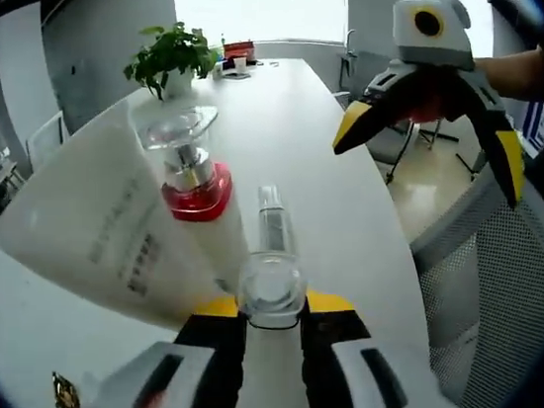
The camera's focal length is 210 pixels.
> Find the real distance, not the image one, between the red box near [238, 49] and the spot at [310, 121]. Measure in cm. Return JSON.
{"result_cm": 115.7}
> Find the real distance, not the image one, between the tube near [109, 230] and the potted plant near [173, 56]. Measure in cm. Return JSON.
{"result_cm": 79.6}
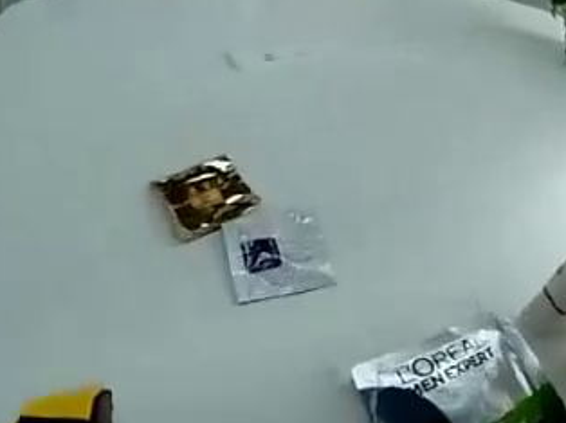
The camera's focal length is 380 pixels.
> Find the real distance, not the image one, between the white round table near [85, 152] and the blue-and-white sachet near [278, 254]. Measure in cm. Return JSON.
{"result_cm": 19.5}
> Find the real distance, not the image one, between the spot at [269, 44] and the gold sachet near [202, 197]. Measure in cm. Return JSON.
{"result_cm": 28.4}
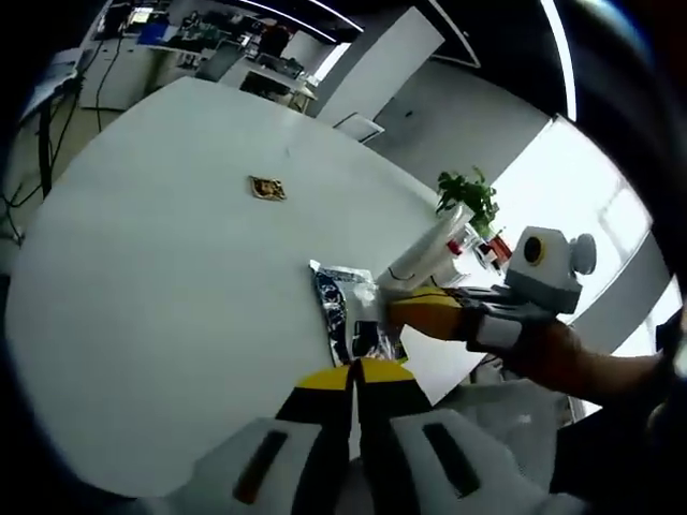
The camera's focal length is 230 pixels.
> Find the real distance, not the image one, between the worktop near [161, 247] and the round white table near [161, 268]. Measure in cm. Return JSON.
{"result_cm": 2.8}
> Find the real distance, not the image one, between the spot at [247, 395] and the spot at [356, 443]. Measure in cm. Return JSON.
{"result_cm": 11.8}
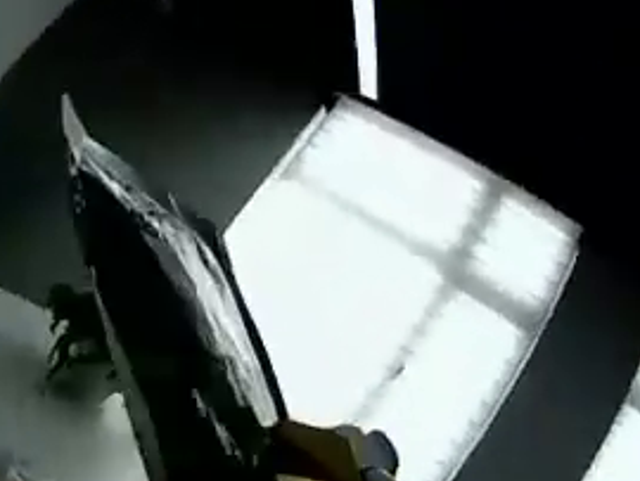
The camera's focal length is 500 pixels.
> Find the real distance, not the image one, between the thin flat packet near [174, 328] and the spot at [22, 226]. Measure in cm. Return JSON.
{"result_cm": 319.7}
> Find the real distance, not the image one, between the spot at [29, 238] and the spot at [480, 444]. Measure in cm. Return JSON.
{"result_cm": 284.7}
